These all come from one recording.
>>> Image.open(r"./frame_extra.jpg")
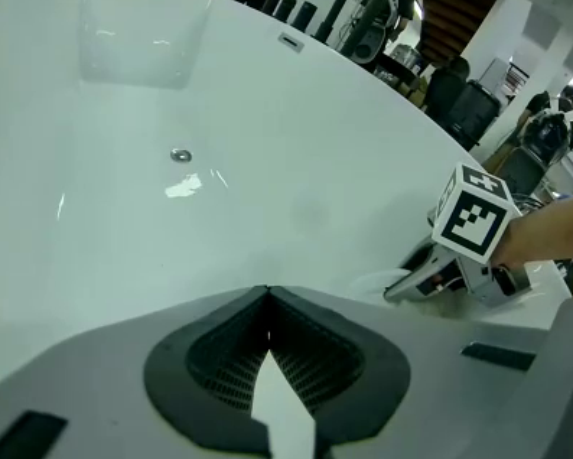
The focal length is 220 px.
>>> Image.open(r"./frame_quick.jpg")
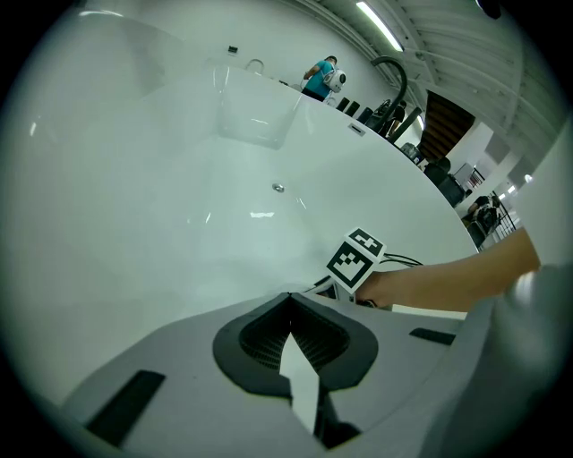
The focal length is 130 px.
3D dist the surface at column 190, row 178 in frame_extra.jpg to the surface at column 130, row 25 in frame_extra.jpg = 28.7 inches.
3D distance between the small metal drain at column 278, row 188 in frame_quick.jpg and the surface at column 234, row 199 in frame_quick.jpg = 9.8 inches.
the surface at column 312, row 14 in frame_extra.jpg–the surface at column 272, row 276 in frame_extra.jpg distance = 27.2 inches.
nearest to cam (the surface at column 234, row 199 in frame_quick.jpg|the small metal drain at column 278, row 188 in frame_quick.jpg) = The surface at column 234, row 199 in frame_quick.jpg.
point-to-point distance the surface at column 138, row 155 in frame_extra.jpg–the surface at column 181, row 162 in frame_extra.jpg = 5.0 inches.
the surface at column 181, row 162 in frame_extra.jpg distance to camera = 22.3 inches.
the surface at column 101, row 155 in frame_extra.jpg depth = 17.0 inches.
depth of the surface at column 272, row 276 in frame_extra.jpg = 20.5 inches.
